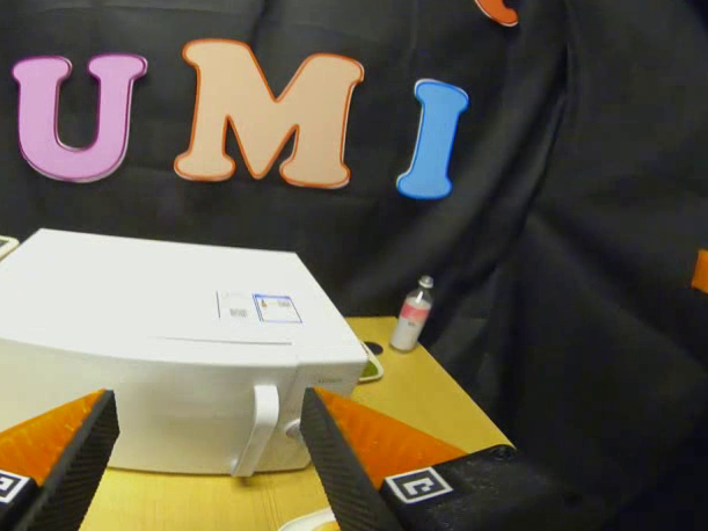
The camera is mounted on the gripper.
Find the real distance, not the image one, between the surface at (75, 388) and the surface at (216, 108).
1) 130 centimetres
2) 62 centimetres
2

The surface at (371, 347) from the surface at (5, 397), distance?
1) 34 centimetres
2) 71 centimetres
2

The surface at (371, 347): more than 40 centimetres from the lens or not?
1) Yes
2) No
1

In this image, which is closer: the surface at (5, 397) or the surface at (216, 108)?
1) the surface at (5, 397)
2) the surface at (216, 108)
1

Out of the surface at (75, 388) and the surface at (369, 135), which is closer in?
1) the surface at (75, 388)
2) the surface at (369, 135)
1

Is the surface at (13, 239) at less than 30 centimetres from the camera?
1) Yes
2) No
2

